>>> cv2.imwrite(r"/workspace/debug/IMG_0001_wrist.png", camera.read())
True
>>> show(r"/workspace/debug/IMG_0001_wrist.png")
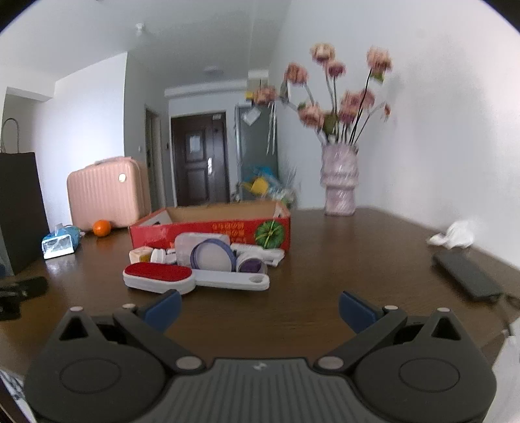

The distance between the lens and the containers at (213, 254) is 348 millimetres.
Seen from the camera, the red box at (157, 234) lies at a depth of 454 millimetres.
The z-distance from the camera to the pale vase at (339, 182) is 744 millimetres.
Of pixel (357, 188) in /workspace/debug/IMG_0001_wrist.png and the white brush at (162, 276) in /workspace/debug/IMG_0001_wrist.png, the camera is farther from pixel (357, 188) in /workspace/debug/IMG_0001_wrist.png.
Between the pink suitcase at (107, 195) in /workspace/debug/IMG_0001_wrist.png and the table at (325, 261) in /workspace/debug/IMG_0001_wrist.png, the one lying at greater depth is the pink suitcase.
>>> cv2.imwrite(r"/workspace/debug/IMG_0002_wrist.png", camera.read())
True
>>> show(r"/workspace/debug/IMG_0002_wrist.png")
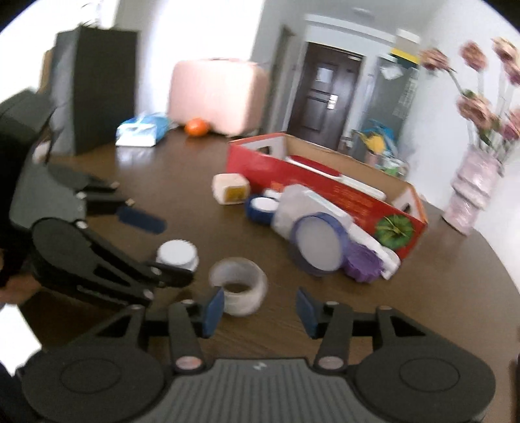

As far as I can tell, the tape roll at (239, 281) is 221 millimetres from the camera.
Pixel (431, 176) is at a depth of 1291 millimetres.
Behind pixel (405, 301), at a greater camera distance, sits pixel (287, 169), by 96 millimetres.
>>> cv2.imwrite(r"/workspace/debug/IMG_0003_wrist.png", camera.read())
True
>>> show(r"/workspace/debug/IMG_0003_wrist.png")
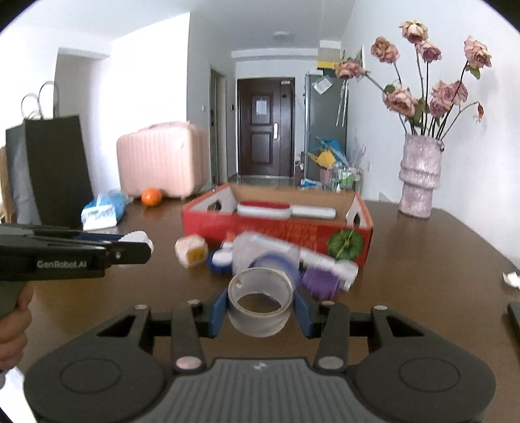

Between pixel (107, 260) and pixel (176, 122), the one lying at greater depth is pixel (176, 122).
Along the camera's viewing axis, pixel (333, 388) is 46 millimetres out.
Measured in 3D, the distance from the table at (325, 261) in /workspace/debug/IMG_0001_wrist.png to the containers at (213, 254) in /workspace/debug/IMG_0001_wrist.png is 200 millimetres.
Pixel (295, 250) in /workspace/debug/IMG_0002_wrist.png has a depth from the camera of 270 millimetres.
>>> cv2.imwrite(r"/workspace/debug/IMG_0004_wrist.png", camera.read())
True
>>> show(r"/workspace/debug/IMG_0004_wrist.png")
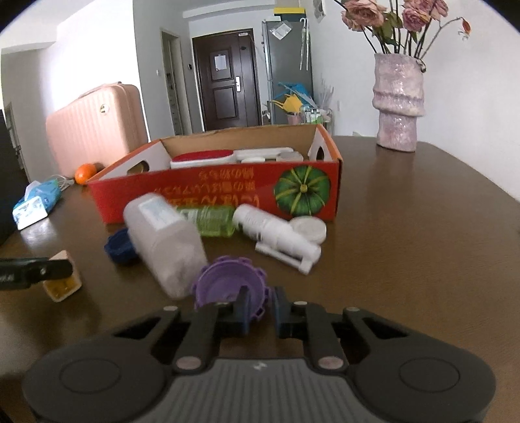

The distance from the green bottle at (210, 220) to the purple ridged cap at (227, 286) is 109 millimetres.
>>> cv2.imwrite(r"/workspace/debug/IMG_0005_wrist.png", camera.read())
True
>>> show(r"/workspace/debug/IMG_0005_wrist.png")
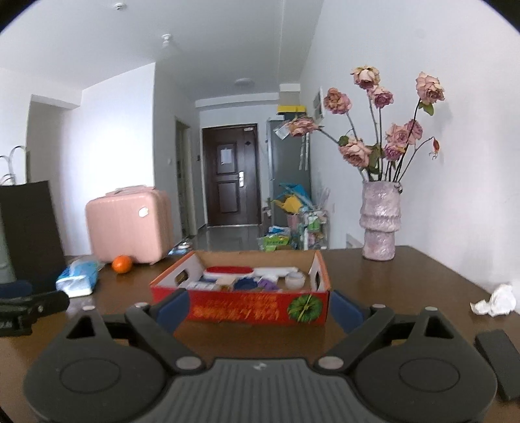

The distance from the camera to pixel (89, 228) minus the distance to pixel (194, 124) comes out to -3631 millimetres.
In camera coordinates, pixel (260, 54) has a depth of 2525 millimetres.
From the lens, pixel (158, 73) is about 2518 millimetres away.
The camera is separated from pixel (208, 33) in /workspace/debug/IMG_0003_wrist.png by 2626 millimetres.
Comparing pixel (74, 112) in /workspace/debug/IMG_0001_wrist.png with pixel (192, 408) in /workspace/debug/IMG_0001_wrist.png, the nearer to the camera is pixel (192, 408) in /workspace/debug/IMG_0001_wrist.png.
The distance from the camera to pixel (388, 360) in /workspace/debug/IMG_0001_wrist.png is 52 millimetres.
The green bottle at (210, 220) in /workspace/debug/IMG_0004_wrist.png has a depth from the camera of 243 millimetres.
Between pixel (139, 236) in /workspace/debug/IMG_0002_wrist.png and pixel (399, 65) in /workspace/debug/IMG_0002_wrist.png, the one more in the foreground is pixel (139, 236) in /workspace/debug/IMG_0002_wrist.png.
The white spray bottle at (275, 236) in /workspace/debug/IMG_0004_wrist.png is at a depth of 211 millimetres.
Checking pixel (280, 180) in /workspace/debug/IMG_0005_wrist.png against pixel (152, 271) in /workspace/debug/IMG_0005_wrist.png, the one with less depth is pixel (152, 271) in /workspace/debug/IMG_0005_wrist.png.
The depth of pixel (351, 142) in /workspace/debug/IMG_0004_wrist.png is 552 millimetres.
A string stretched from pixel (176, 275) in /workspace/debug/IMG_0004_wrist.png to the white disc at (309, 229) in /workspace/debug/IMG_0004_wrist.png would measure 127 millimetres.
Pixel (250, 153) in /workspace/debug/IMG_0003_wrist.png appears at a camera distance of 4862 millimetres.
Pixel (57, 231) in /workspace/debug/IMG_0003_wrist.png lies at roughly 169 millimetres from the camera.
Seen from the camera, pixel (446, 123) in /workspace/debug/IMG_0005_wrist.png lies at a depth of 504 millimetres.
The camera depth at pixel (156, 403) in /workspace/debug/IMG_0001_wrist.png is 39 millimetres.
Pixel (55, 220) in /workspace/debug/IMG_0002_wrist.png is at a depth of 112 millimetres.
